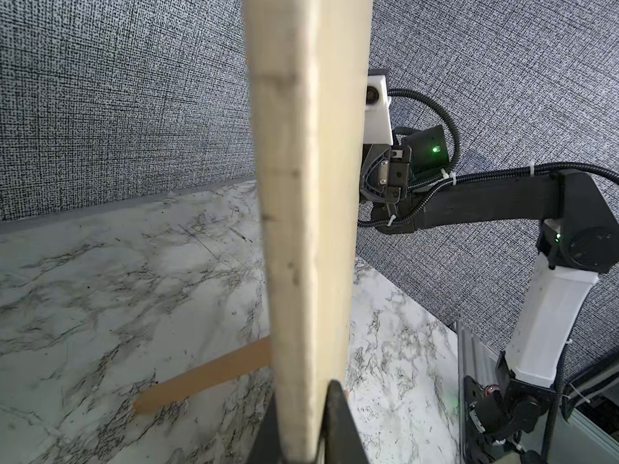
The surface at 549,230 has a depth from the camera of 39.7 cm.
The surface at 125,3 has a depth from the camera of 37.7 cm.
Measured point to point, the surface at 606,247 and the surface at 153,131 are 70.7 cm apart.
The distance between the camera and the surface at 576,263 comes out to 37.8 cm.
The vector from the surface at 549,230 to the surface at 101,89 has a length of 66.3 cm.
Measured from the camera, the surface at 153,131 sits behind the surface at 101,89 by 11.3 cm.
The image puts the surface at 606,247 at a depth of 36.5 cm.
